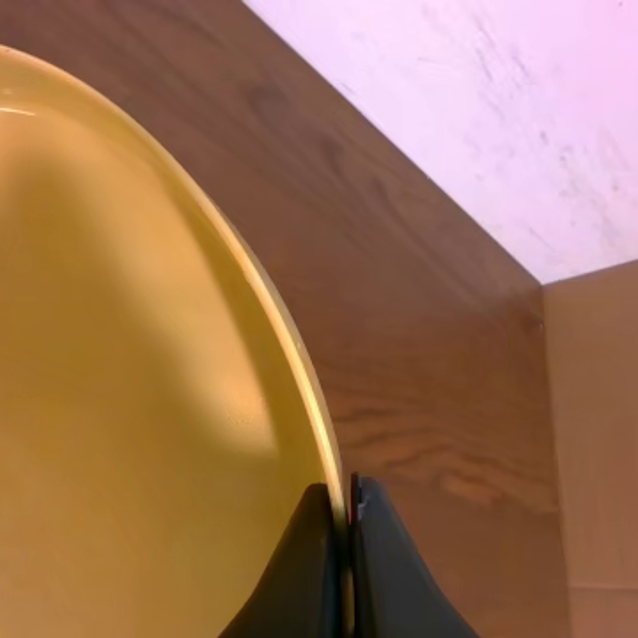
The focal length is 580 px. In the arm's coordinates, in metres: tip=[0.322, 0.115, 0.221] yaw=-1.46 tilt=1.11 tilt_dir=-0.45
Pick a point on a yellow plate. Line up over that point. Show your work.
Yellow plate: at (52, 436)
Spot straight below the gripper: (192, 537)
Gap right in the picture ~ -0.021 m
Gap up in the picture ~ 0.022 m
Picture right, in the arm's axes = (cos(yaw), sin(yaw)) = (cos(-1.46), sin(-1.46)) = (0.111, -0.994)
Picture up, in the arm's axes = (-sin(yaw), cos(yaw)) = (0.994, 0.111)
Move = gap right * picture right + gap up * picture up = -0.021 * (0.111, -0.994) + 0.022 * (0.994, 0.111) = (0.020, 0.023) m
Target = tip + move = (0.322, 0.115) + (0.020, 0.023) = (0.342, 0.138) m
Distance to move = sqrt(0.020**2 + 0.023**2) = 0.030 m
Lined up already (within 0.02 m)? 0.030 >= 0.02, so no
